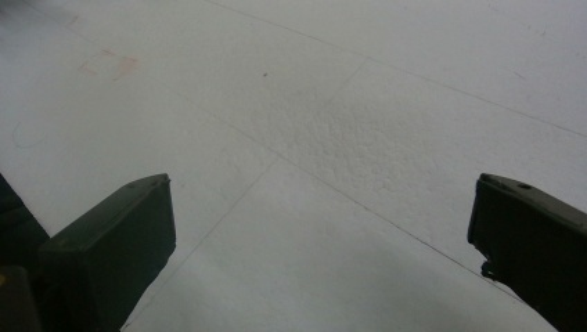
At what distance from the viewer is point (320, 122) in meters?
0.178

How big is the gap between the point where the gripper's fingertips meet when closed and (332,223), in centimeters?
4.1

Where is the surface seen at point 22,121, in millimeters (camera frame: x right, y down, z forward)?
(-193, -32, 214)

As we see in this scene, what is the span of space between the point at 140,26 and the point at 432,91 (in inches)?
9.53

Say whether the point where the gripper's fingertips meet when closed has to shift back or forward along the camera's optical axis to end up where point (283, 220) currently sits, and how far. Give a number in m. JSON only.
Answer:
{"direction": "forward", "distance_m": 0.038}

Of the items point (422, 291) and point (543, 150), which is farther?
point (543, 150)

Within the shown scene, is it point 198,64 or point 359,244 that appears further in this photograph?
point 198,64

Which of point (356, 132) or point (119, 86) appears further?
point (119, 86)

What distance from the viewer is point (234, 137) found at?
0.594 feet

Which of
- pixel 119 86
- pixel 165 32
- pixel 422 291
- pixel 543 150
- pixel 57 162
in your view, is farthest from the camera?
pixel 165 32

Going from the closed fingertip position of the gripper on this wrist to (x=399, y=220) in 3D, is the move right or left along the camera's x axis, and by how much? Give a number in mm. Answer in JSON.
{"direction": "right", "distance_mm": 42}

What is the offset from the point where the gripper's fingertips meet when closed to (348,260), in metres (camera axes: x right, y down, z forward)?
(0.016, 0.037, 0.024)

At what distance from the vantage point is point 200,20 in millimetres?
253

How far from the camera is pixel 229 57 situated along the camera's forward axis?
0.726 ft

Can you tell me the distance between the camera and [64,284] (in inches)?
2.23

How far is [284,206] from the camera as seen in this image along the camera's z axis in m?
0.154

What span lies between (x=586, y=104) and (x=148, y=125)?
0.256 metres

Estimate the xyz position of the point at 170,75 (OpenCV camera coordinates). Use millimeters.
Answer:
(-89, -66, 219)

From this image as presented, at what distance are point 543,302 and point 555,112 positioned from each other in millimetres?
140

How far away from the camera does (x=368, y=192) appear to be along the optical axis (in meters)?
0.152

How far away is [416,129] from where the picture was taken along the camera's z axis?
6.61 inches

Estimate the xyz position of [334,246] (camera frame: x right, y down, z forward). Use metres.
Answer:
(0.019, 0.038, 0.140)

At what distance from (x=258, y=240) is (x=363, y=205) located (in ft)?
0.178

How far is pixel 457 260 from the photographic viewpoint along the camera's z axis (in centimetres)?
13.1

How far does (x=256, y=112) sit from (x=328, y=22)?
0.322ft

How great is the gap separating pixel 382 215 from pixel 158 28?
0.238 m

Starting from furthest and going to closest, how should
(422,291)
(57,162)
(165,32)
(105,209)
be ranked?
(165,32)
(57,162)
(422,291)
(105,209)
